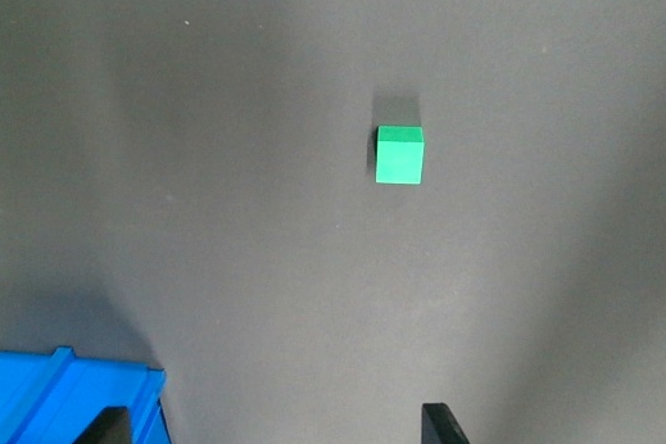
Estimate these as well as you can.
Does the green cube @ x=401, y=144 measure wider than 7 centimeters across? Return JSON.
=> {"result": false}
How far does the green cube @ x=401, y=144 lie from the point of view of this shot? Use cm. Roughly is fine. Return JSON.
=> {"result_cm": 38}
